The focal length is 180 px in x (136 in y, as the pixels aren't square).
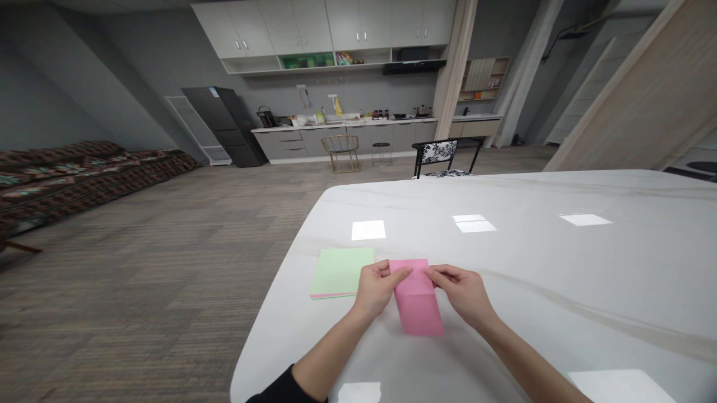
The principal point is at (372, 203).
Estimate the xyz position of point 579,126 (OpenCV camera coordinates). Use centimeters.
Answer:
(227.3, -112.3, 194.9)

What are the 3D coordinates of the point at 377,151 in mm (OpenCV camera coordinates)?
(107, -1286, 3317)

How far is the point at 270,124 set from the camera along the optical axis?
351.1 centimetres

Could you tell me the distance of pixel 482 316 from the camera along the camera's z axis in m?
0.251

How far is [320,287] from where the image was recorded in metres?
0.399

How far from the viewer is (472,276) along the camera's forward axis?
0.934 ft

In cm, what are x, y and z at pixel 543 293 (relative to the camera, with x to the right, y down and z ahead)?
(34.9, 24.4, 36.2)

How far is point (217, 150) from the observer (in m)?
3.682

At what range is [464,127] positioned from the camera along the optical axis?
3549 mm

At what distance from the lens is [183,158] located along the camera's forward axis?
3.815 metres

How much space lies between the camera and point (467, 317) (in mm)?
257

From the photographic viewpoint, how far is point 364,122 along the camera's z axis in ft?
11.082
